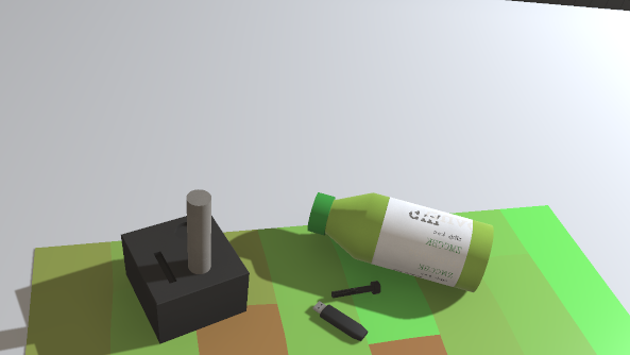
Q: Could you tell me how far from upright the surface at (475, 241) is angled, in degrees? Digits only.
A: 67
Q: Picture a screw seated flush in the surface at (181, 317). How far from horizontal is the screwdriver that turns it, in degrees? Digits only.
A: 0
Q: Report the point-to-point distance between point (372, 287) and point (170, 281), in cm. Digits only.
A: 14.2
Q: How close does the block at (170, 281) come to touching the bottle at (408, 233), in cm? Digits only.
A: 6.5
